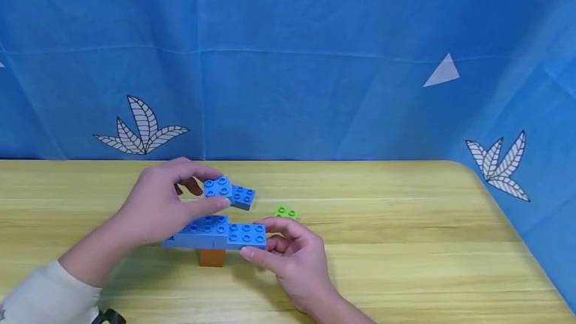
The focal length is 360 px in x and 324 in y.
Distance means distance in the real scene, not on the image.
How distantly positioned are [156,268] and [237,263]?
0.111 metres

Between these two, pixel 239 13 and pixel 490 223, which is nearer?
pixel 239 13

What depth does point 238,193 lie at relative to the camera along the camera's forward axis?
55.3cm

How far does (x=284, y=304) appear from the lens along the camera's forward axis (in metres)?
0.466

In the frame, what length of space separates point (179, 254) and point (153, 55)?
0.302m

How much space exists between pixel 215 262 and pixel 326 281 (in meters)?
0.151

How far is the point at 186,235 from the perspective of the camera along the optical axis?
1.356 ft

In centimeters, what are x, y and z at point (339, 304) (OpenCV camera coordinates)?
(5.7, 17.7, 41.5)

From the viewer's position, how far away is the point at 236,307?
0.446 meters

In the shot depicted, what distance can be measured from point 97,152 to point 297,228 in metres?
0.365

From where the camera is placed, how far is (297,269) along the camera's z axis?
42.0 cm

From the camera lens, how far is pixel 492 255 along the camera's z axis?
586mm

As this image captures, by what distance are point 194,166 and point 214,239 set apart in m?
0.103

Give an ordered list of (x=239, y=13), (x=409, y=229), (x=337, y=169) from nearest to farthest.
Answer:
(x=239, y=13), (x=409, y=229), (x=337, y=169)

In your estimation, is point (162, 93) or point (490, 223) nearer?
point (162, 93)

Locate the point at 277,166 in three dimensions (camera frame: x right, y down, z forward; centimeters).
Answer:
(-2.1, 0.9, 67.8)

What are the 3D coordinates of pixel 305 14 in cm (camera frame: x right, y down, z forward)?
(1.8, -19.6, 46.0)

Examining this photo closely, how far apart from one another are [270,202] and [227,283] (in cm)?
16.1

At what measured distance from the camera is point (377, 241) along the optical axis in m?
0.565

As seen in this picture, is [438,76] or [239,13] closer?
[239,13]

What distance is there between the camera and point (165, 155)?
60.1cm

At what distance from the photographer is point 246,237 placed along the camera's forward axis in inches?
17.26

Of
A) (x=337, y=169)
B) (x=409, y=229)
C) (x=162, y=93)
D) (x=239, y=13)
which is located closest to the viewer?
(x=239, y=13)
